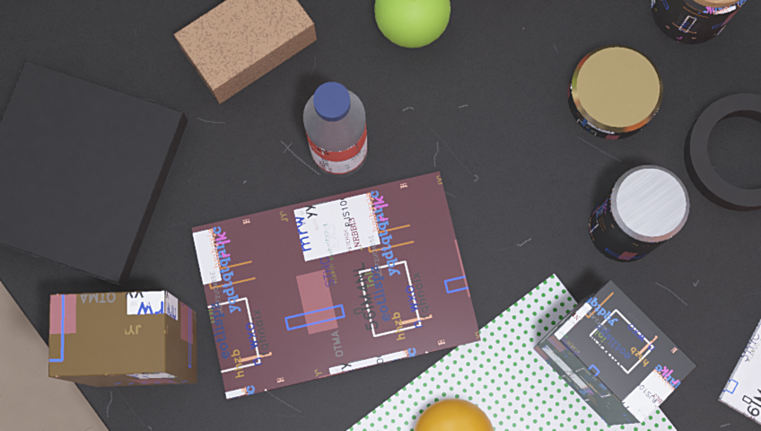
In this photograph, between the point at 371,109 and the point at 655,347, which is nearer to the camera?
the point at 655,347

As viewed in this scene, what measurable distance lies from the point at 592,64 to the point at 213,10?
35.6cm

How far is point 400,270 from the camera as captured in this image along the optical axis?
1110 millimetres

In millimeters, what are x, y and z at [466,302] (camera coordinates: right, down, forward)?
(79, 79, 1104)

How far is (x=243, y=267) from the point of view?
3.645ft

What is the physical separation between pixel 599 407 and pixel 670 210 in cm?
18.5

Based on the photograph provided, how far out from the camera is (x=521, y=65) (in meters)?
1.16

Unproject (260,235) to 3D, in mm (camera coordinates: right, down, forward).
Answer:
(-111, 19, 1116)

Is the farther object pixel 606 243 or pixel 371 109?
pixel 371 109

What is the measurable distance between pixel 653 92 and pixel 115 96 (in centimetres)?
50.0

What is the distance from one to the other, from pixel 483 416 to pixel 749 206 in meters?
0.32

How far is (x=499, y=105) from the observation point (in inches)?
45.29

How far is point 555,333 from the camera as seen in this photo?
0.97m

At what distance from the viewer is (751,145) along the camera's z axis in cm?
114.2

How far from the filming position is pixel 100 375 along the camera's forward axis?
948mm

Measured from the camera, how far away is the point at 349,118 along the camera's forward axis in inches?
39.33

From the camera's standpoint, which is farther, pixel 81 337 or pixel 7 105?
pixel 7 105
